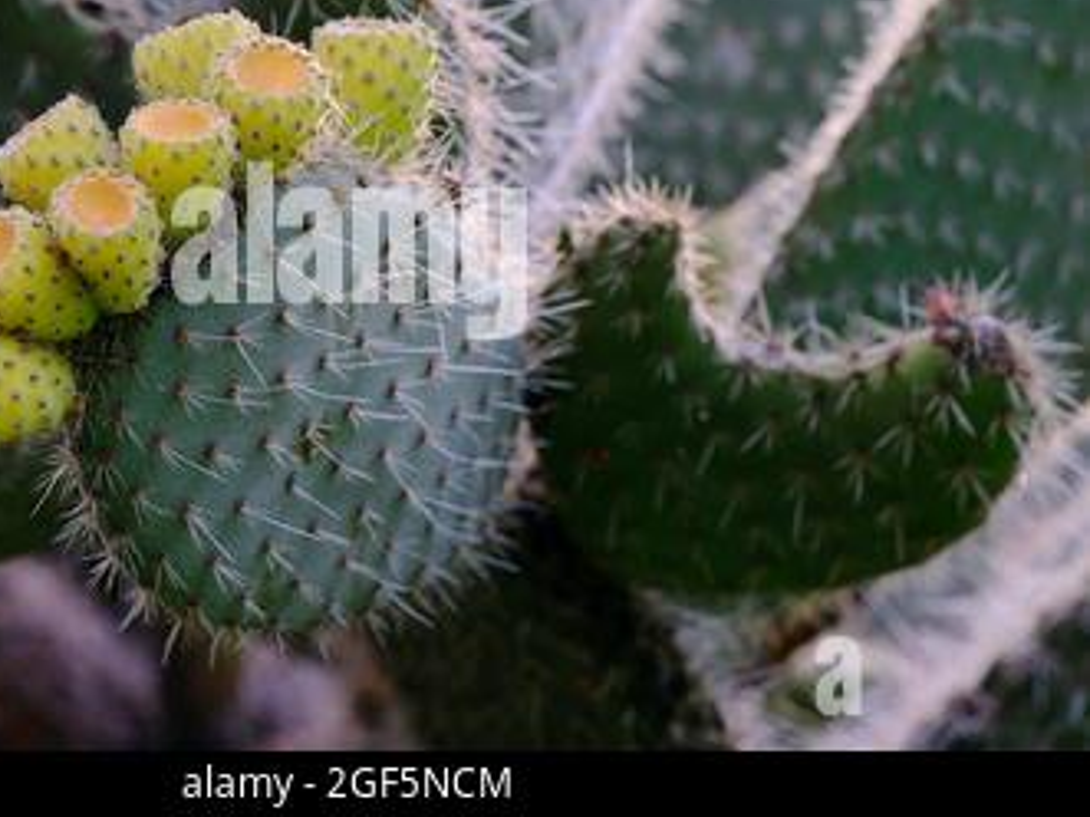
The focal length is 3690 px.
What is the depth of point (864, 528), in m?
1.260
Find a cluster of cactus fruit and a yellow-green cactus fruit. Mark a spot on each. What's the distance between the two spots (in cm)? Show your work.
Cluster of cactus fruit: pixel (146, 186), depth ≈ 104.5 cm
Yellow-green cactus fruit: pixel (110, 238), depth ≈ 102.7 cm
Gap across the image ≈ 1.8 cm
Depth gap = 104.5 - 102.7 = 1.8 cm
Total distance = √(gap across the image² + depth gap²) = √(1.8² + 1.8²) = 2.5 cm
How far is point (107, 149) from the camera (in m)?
1.059
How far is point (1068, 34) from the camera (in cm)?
143.0
